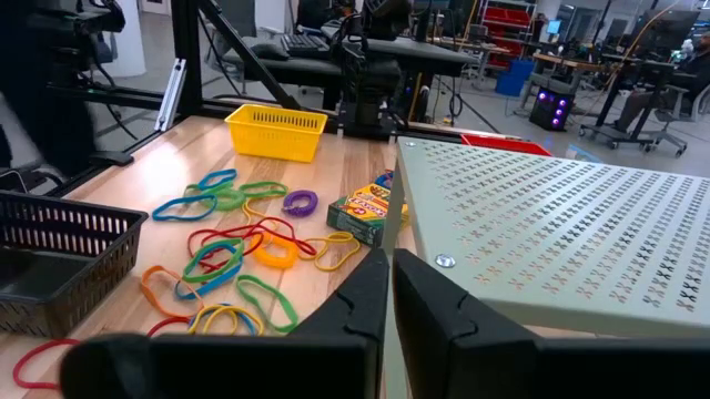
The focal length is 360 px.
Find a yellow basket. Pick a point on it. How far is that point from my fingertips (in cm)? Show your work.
Where the fingertips would meet: at (390, 263), depth ≈ 10.9 cm
Yellow basket: at (274, 132), depth ≈ 56.4 cm
Forward = object depth - fingertip depth = 56.4 - 10.9 = 45.5 cm
Right of the fingertips ≈ -13.7 cm
Down from the fingertips ≈ -12.8 cm
Total distance = √(forward² + right² + down²) = √(45.5² + (-13.7)² + (-12.8)²) = 49.2 cm
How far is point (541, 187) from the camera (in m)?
0.273
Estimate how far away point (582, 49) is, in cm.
432.2
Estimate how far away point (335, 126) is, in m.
0.744
